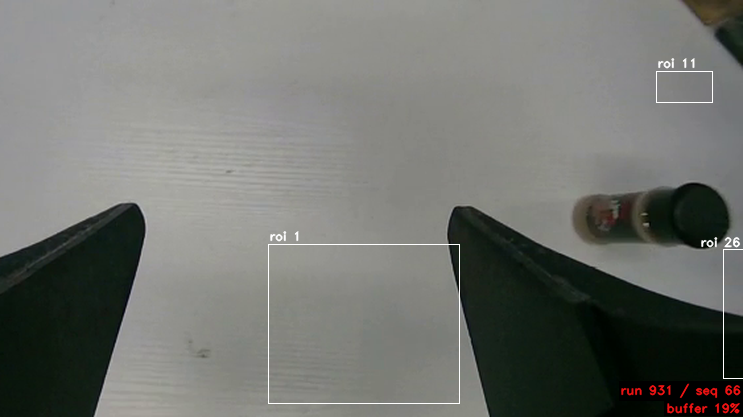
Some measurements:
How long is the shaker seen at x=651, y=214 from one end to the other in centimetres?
10.8
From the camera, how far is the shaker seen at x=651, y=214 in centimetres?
33.2
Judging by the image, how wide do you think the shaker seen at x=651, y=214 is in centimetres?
3.6
